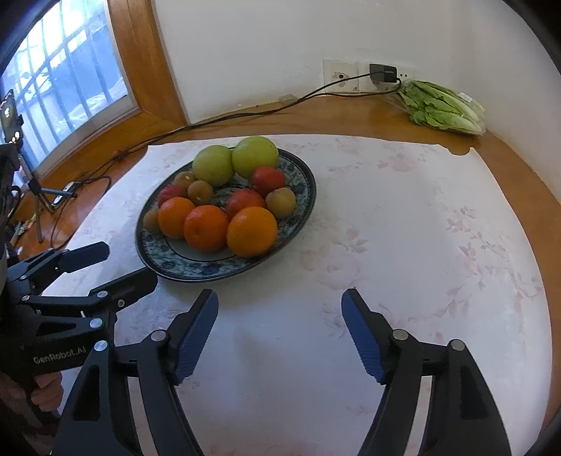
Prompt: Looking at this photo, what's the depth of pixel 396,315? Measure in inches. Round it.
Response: 5

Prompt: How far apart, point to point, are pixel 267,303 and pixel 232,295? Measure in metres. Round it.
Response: 0.03

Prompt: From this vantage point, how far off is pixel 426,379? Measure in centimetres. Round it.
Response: 9

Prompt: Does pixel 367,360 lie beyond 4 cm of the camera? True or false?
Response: True.

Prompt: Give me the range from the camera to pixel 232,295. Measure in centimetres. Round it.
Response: 14

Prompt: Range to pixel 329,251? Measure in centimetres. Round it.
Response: 16

